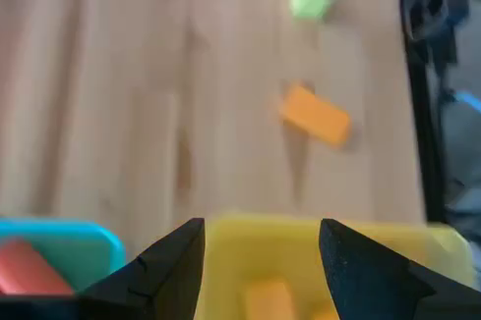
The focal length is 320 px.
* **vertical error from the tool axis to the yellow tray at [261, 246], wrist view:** 8.7 centimeters down
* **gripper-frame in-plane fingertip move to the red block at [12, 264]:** 16.0 centimeters left, then 6.9 centimeters down
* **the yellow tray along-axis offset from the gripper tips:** 13.2 centimeters
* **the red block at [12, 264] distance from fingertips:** 19.2 centimeters
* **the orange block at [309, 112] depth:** 28.3 centimeters
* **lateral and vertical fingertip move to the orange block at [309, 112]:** 5.2 centimeters right, then 1.5 centimeters up
